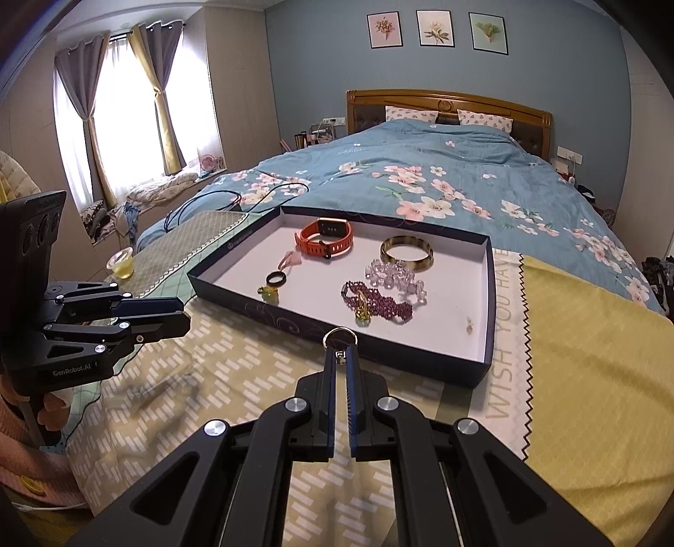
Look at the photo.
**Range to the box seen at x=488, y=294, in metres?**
roughly 0.206m

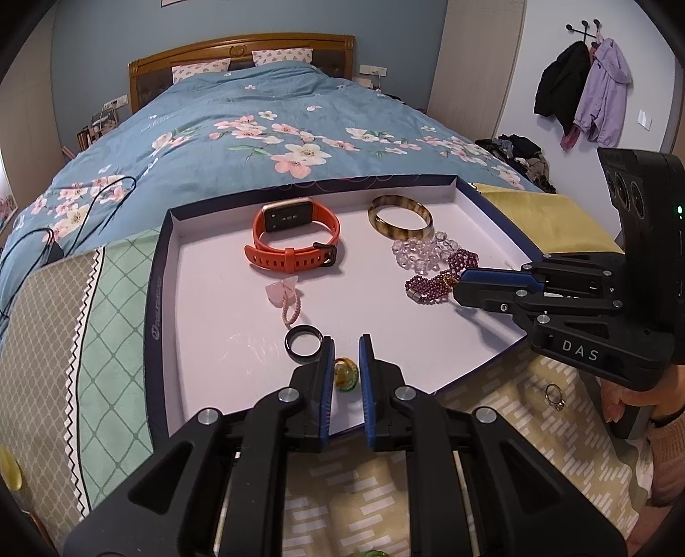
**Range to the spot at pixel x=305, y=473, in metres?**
roughly 0.099m

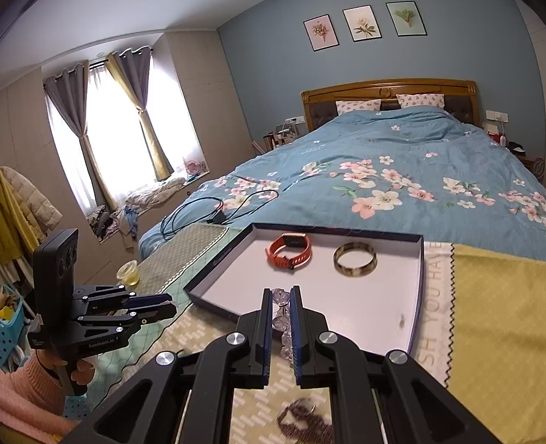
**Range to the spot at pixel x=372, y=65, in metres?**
roughly 1.644m

